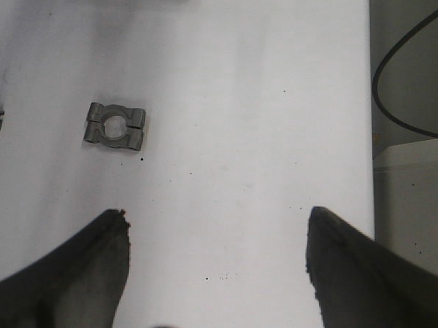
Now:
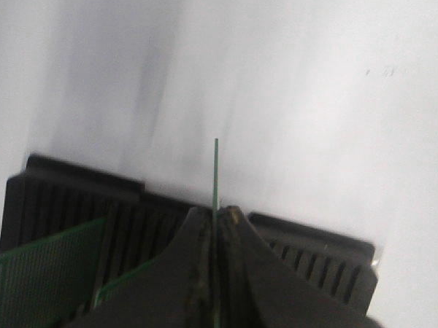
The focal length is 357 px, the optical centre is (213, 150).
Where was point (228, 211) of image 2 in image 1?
on the gripper
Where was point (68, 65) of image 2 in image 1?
out of view
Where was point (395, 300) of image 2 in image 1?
out of view
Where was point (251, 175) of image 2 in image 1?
out of view
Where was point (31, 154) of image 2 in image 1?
out of view
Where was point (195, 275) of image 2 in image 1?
on the gripper
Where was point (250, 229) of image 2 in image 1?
on the gripper
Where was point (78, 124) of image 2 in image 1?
out of view
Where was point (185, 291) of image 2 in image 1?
on the gripper
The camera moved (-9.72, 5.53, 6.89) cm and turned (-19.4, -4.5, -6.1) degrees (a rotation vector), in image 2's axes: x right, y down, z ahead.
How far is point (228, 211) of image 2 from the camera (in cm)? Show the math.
Match in image 1: it moves with the camera, so can't triangulate
Depth by eye ≈ 12.0 cm
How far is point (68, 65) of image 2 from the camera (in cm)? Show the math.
Match in image 1: out of view, so can't triangulate
Depth by eye ≈ 27.5 cm
